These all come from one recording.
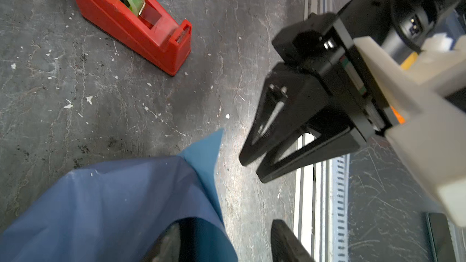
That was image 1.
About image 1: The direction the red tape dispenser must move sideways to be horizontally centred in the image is right.
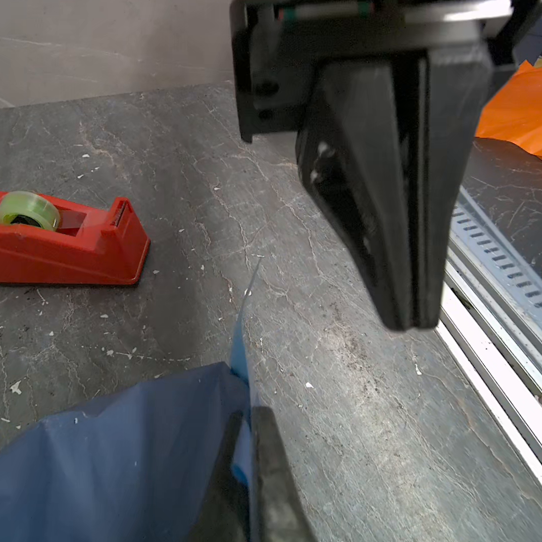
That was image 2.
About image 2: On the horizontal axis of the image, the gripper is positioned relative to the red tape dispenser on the right.
